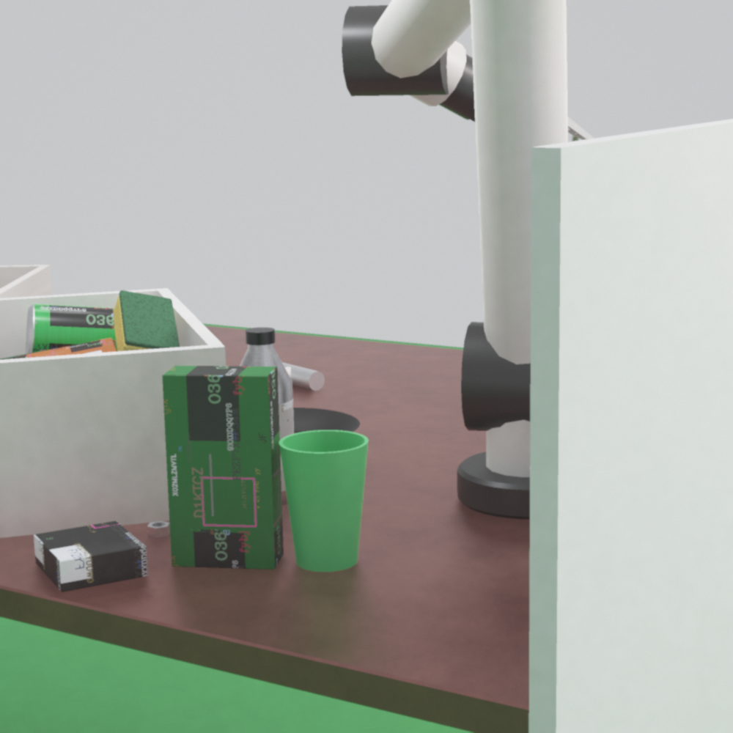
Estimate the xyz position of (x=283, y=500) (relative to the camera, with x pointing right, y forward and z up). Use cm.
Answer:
(-8.4, 144.4, -13.6)

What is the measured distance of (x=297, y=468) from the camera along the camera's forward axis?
1.23 meters

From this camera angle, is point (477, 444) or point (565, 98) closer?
point (565, 98)

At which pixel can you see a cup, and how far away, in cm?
(325, 496), 123.0 cm

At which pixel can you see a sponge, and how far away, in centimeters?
[144, 322], 152.6 centimeters

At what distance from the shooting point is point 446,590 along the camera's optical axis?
1203 mm

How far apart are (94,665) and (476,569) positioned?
1.97 metres

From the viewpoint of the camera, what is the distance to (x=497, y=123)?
4.193 feet

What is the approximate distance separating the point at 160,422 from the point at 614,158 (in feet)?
1.94

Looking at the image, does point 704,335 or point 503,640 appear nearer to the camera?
point 503,640

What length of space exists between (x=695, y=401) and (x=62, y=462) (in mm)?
598

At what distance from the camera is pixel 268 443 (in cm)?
123.6

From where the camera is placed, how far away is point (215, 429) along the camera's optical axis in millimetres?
1240

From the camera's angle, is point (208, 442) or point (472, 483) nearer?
point (208, 442)

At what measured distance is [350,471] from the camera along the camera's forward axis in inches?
48.50

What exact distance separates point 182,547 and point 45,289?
31.67 inches

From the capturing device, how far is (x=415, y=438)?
1692mm

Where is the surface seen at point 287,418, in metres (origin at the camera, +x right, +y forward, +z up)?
(-0.079, 1.434, -0.053)

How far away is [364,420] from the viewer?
70.27 inches
